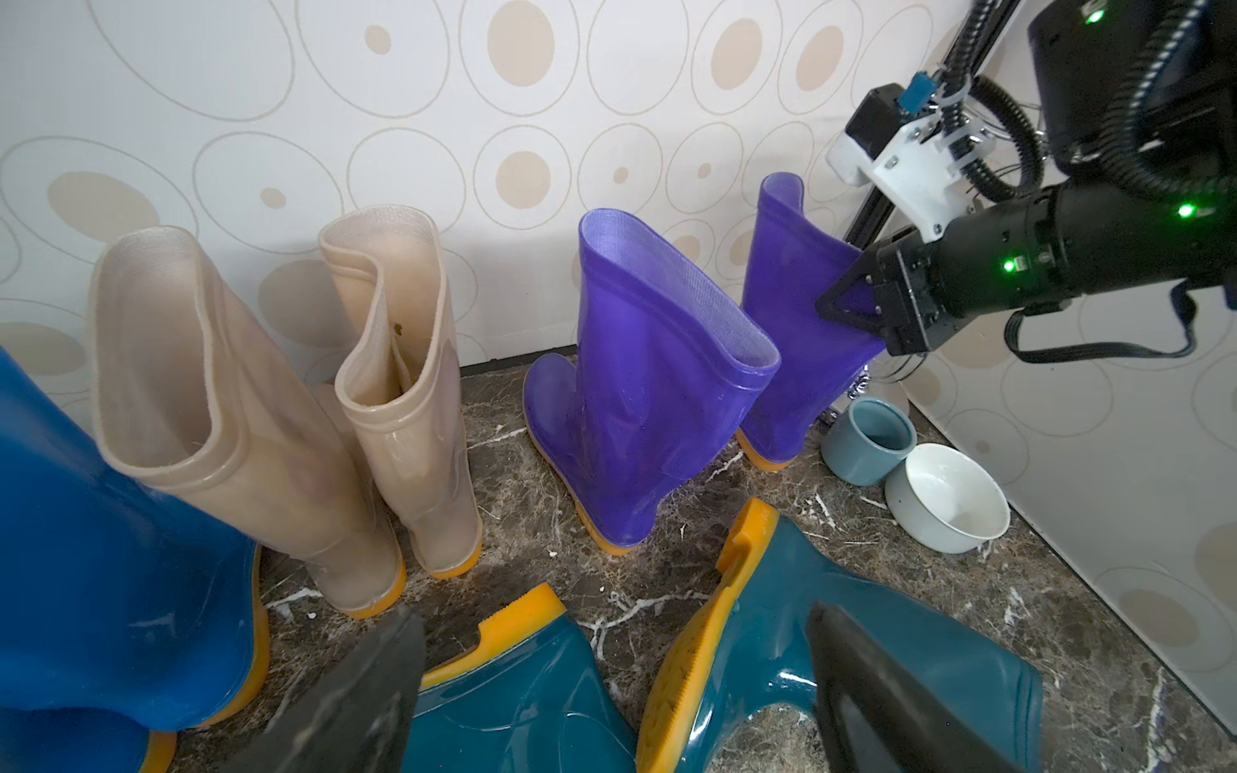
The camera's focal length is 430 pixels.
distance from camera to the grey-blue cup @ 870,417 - 0.522 meters.
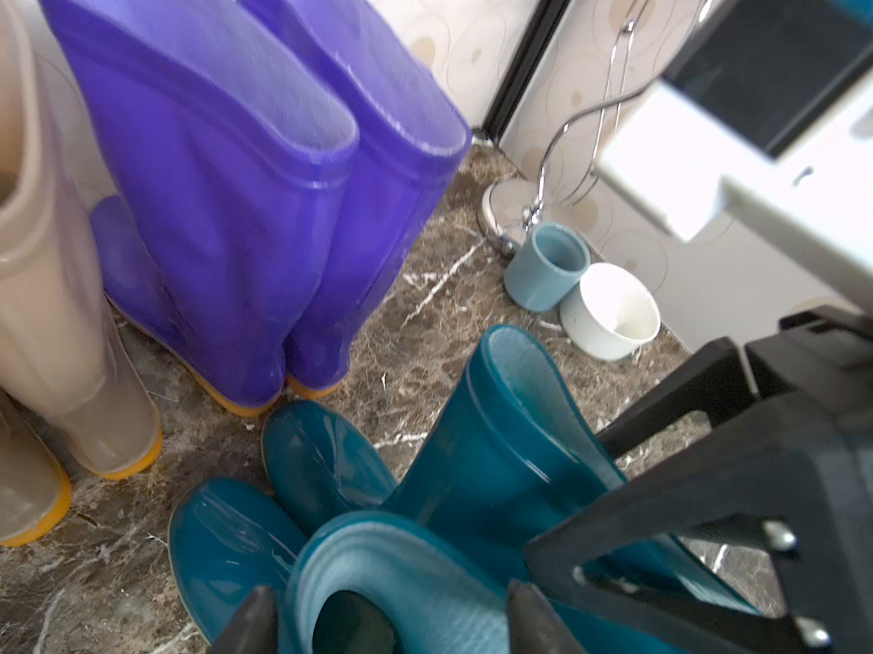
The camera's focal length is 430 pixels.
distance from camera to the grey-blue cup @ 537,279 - 0.497 meters.
